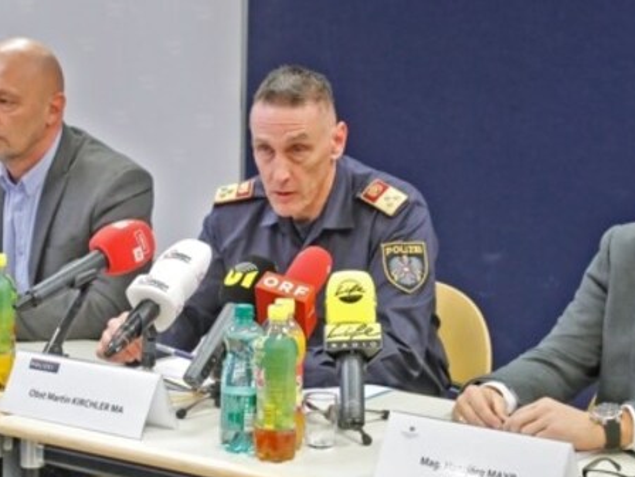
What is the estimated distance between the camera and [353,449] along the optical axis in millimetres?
2261

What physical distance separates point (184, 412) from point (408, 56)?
2199mm

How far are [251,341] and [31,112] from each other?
4.32ft

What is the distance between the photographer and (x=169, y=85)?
4.18 m

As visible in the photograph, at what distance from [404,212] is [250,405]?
2.89ft

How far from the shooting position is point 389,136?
445 centimetres

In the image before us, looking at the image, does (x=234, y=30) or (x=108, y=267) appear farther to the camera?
(x=234, y=30)

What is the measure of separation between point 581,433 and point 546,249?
2047 mm

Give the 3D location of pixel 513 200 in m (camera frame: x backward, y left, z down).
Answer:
(-4.25, -0.63, -0.12)

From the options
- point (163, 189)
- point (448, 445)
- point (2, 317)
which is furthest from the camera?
point (163, 189)

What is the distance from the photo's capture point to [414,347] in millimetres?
2838

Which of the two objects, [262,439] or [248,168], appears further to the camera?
[248,168]

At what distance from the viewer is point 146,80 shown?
413cm

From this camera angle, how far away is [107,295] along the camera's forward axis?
3109mm

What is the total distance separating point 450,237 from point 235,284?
1999 millimetres

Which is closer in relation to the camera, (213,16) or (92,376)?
(92,376)

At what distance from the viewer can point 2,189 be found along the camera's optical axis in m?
3.42

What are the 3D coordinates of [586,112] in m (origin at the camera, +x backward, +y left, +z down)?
(-4.10, -0.83, -0.39)

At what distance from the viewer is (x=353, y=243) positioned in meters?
2.99

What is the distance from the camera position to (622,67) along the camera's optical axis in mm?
4031

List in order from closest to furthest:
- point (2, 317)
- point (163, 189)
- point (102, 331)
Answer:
point (2, 317) → point (102, 331) → point (163, 189)

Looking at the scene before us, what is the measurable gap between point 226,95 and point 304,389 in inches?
74.3

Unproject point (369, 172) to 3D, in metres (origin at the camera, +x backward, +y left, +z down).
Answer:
(-3.09, -0.12, -0.15)
